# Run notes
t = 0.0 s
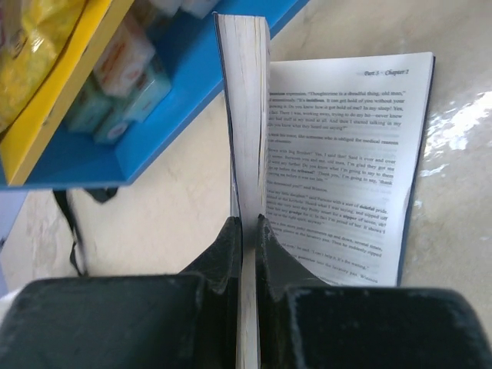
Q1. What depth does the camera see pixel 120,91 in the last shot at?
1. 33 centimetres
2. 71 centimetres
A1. 1

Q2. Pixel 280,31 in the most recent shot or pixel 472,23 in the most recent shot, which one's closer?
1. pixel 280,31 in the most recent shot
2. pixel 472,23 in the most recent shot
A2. 2

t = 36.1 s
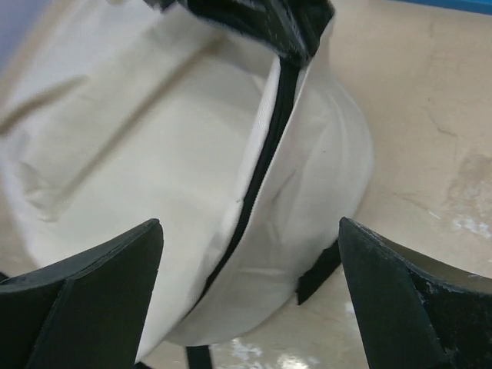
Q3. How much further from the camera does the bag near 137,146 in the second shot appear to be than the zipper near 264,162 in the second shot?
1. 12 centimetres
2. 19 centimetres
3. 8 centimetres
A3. 3

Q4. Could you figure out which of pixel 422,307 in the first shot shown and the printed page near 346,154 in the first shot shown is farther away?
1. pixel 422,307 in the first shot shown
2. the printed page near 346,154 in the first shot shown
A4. 2

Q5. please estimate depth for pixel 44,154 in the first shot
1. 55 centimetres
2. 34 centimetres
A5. 2

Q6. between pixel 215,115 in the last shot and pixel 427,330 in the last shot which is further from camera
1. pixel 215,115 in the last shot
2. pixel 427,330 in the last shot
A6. 1

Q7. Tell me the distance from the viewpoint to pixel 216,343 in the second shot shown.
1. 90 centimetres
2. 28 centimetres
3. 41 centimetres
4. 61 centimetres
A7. 2

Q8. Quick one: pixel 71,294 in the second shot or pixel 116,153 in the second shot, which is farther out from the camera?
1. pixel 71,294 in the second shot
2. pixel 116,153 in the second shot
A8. 2

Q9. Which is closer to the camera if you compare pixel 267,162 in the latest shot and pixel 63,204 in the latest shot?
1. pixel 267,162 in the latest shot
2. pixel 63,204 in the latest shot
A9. 1

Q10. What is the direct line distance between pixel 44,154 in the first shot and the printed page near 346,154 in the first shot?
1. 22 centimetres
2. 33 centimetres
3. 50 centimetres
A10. 2

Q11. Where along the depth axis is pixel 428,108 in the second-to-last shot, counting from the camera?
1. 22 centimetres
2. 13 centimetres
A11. 1

